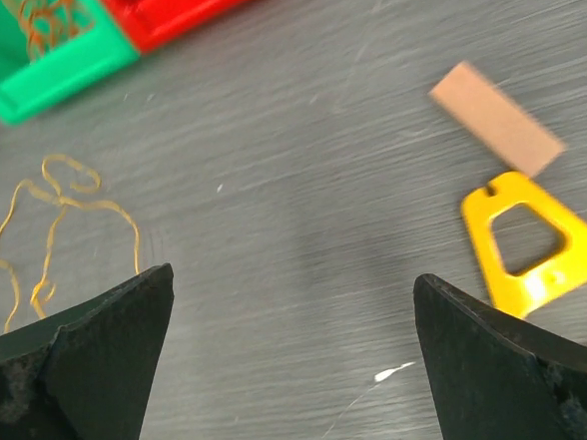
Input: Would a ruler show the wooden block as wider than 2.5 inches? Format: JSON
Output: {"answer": false}
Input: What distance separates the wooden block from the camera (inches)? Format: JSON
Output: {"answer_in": 9.2}
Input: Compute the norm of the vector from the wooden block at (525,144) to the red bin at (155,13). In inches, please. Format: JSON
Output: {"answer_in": 9.3}
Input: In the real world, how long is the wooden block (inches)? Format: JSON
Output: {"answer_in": 2.9}
